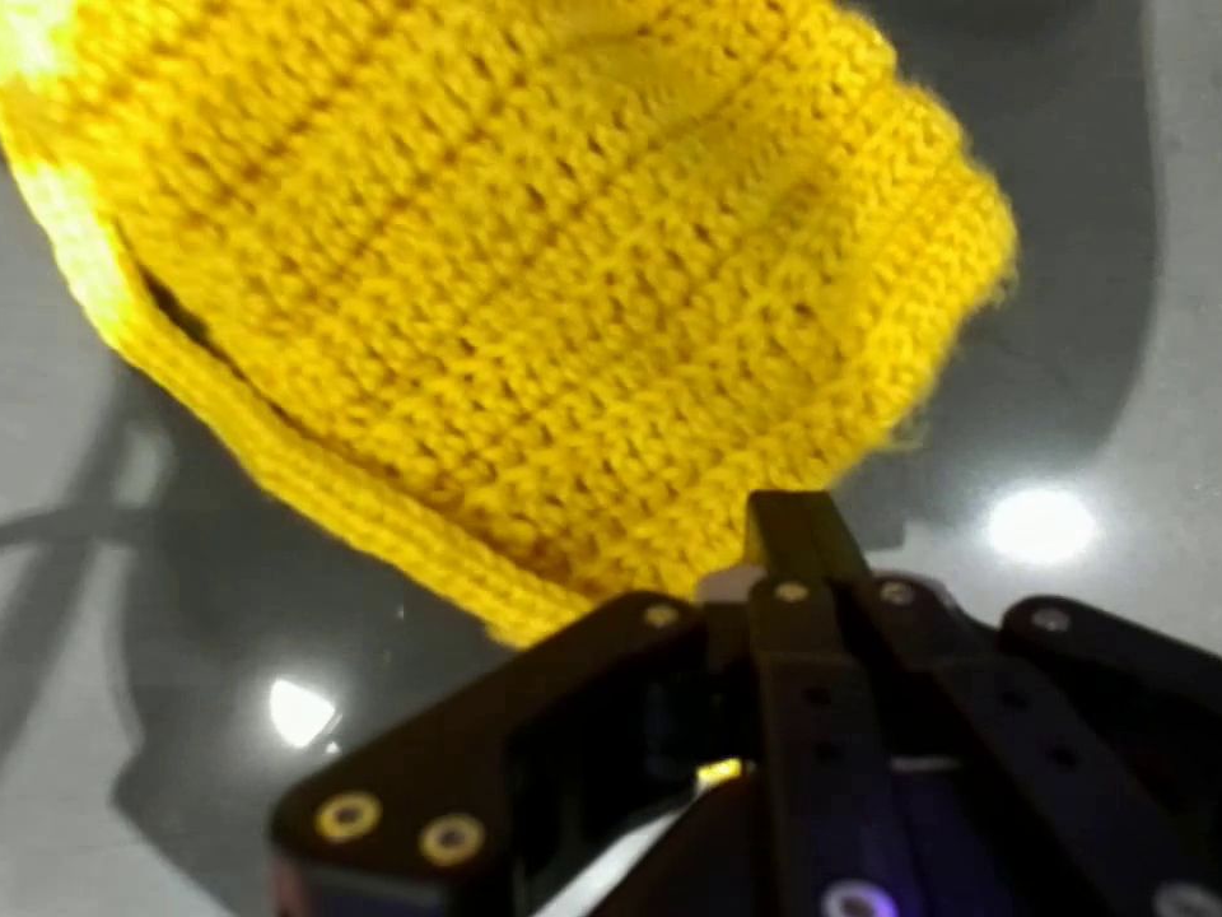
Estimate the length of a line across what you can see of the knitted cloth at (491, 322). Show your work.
Physical span: about 17.8 cm
Edges: (92, 322), (960, 322)
Span in pixels = 960 - 92 = 868 px
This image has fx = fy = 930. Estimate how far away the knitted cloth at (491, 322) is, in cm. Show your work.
Depth = focal length * physical span / span in pixels = 930 * 17.8 / 868 = 19.1 cm
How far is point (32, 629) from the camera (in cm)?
19.9
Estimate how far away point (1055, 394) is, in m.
0.242
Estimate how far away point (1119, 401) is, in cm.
24.5
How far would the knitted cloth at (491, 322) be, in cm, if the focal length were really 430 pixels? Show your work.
Depth = focal length * physical span / span in pixels = 430 * 17.8 / 868 = 8.8 cm
